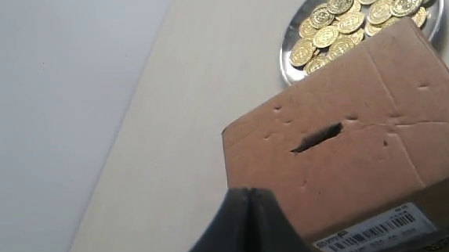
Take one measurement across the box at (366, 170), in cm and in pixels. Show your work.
Real span ≈ 15.4 cm
Endpoints: (309, 76), (414, 247)
Span in pixels = √((414 − 309)² + (247 − 76)²) = 201 px
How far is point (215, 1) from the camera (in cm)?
69.7
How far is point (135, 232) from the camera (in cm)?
54.8
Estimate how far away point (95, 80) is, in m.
0.678
